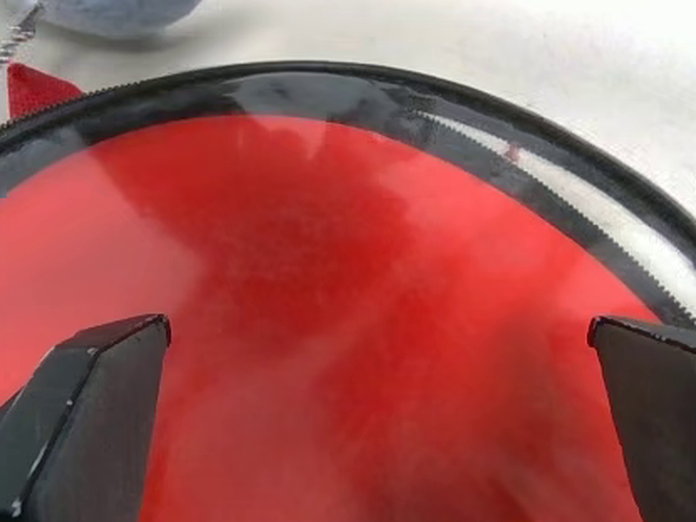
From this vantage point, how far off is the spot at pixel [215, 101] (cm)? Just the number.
15.7
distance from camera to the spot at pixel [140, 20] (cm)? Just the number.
18.2
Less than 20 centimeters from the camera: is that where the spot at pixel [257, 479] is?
Yes.
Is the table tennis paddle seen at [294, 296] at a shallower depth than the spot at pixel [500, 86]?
Yes.
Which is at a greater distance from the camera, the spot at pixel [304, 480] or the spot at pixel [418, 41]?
spot at pixel [418, 41]
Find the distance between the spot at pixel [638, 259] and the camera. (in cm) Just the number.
15.4
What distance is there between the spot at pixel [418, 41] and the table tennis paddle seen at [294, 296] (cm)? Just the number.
13.7
